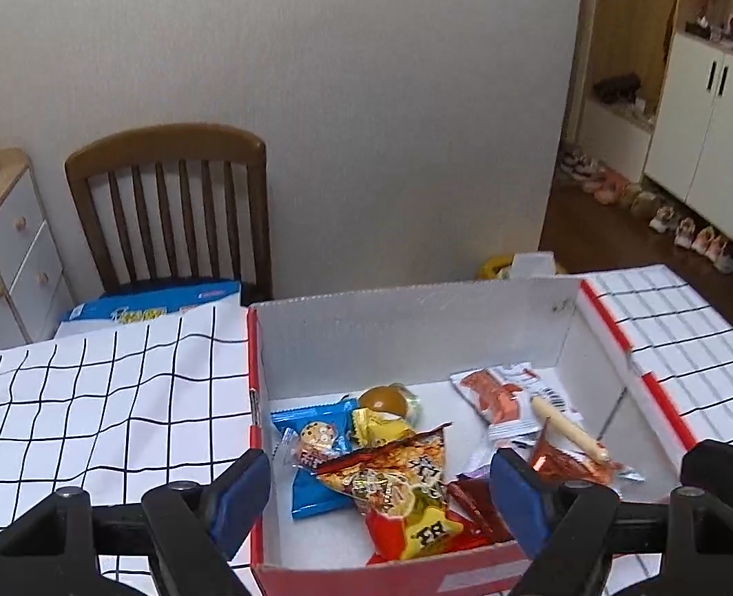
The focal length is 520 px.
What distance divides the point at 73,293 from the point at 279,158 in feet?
1.940

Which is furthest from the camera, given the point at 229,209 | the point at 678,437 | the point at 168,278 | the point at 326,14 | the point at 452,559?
the point at 168,278

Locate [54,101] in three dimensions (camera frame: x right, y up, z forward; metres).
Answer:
(-0.630, 0.409, 0.853)

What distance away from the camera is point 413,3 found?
0.950 m

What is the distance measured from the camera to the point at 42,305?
0.899 meters

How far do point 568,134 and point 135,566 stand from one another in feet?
10.263

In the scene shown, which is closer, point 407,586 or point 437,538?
point 407,586

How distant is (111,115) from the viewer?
3.008 feet

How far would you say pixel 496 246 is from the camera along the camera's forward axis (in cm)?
139.8

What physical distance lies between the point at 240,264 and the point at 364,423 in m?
0.799

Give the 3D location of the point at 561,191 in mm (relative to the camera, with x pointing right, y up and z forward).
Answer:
(1005, 562, 2507)

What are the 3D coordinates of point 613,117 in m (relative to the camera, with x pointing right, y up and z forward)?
(1.337, 1.011, 2.476)

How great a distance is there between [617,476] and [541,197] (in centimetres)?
113.8

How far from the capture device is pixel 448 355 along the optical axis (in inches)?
17.03

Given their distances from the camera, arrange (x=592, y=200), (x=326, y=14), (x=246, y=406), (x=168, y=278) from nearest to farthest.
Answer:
1. (x=246, y=406)
2. (x=326, y=14)
3. (x=168, y=278)
4. (x=592, y=200)

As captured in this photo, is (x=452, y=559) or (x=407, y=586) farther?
(x=407, y=586)

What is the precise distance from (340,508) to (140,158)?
2.849ft

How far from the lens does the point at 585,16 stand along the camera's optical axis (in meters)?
2.410

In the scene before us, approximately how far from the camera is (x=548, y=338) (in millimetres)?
440

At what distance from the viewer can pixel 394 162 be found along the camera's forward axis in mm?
1169

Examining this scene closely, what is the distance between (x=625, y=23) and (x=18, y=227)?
304.3 cm

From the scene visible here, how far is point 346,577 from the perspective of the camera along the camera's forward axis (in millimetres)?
224
